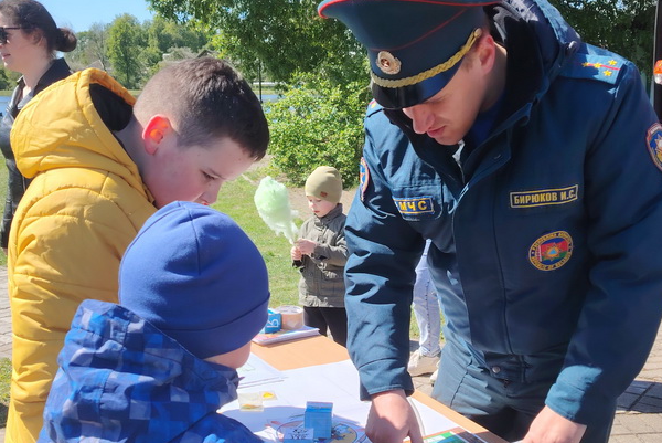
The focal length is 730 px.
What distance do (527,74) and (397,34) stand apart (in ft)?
1.04

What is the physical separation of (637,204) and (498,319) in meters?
0.45

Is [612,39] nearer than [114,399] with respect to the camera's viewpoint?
No

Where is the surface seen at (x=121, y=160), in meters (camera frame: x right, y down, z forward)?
(-0.50, -0.14, 1.74)

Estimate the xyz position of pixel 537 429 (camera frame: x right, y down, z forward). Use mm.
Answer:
(473, 475, 1642)

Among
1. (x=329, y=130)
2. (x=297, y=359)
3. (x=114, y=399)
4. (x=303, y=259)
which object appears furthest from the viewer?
(x=329, y=130)

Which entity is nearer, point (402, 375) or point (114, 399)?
point (114, 399)

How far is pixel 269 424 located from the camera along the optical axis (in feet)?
6.91

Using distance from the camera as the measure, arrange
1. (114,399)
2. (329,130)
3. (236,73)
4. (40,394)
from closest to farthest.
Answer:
(114,399), (40,394), (236,73), (329,130)

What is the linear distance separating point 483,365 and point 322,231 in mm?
2596

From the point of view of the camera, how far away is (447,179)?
1823 millimetres

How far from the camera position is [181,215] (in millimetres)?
1242

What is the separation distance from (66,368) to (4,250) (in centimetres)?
371

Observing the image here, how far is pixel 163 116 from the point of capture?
1864mm

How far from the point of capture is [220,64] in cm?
199

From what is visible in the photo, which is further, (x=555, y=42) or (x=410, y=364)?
(x=410, y=364)

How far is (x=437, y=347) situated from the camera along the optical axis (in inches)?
194

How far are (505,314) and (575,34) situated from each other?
2.29 feet

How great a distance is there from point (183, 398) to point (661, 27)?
4.37m

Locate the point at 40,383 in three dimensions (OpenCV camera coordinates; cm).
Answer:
(-66, 37, 164)

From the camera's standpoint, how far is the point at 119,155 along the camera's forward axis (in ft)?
5.68

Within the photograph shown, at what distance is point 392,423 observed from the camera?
1.74 metres

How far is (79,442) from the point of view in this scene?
118 centimetres
